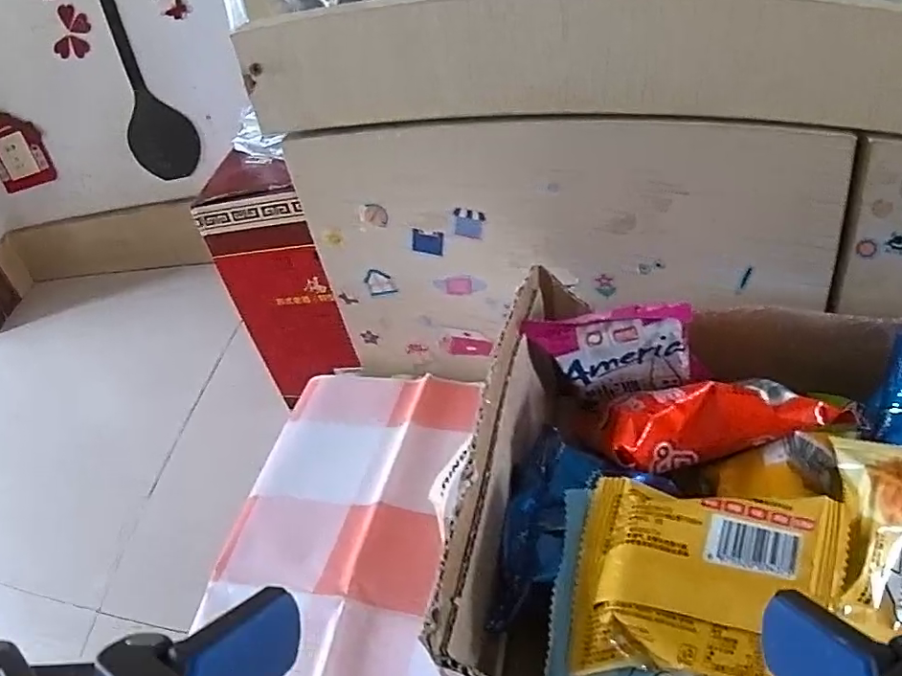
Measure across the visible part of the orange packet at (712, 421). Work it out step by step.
Actual size ≈ 3.2 cm
Opposite edges: (706, 380), (718, 460)
Size in the image = √((718 − 706)² + (460 − 380)²) = 81 px
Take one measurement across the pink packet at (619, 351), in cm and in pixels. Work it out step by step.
Actual size ≈ 5.7 cm
Opposite edges: (555, 361), (688, 342)
Size in the image = √((688 − 555)² + (361 − 342)²) = 134 px
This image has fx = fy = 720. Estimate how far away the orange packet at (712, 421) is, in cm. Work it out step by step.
Depth = focal length × actual size ÷ size in the image = 720 × 3.2 ÷ 81 = 28.4 cm
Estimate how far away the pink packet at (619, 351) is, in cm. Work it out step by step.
Depth = focal length × actual size ÷ size in the image = 720 × 5.7 ÷ 134 = 30.6 cm
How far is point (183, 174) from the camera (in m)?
0.903
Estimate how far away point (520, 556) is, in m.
0.248
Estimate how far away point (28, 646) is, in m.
0.610
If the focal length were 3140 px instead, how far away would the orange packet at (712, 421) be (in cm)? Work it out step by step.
Depth = focal length × actual size ÷ size in the image = 3140 × 3.2 ÷ 81 = 124.0 cm
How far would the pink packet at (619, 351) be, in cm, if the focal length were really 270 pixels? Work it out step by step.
Depth = focal length × actual size ÷ size in the image = 270 × 5.7 ÷ 134 = 11.5 cm
